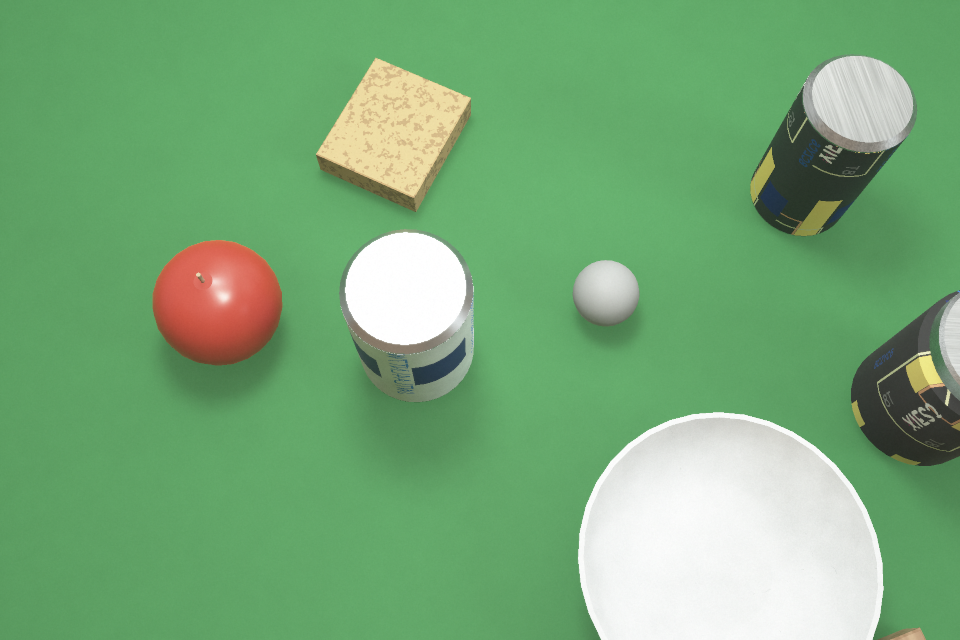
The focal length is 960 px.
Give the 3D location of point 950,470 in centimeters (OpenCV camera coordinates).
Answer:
(29.6, 9.5, 60.2)

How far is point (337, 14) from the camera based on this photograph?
28.20 inches

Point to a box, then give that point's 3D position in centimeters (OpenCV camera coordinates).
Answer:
(394,134), at (-5.9, -12.7, 65.6)

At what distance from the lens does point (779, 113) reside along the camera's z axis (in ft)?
2.260

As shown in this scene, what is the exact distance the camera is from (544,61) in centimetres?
70.3

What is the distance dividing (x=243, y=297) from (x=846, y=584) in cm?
38.9

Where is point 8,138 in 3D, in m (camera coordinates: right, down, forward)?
(-0.335, -0.129, 0.680)

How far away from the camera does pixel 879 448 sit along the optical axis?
1.963 ft

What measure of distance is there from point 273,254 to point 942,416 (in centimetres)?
42.4

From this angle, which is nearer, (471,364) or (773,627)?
(773,627)

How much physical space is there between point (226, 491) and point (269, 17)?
354mm

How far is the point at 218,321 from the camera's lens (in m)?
0.564

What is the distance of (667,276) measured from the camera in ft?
2.118

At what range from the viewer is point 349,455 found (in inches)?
23.76

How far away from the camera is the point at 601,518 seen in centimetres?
56.0

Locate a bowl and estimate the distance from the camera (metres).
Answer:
[728, 538], 0.583 metres

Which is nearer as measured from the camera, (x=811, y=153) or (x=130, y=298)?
(x=811, y=153)

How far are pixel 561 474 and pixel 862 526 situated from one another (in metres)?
0.177

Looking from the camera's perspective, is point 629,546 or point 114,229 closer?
point 629,546
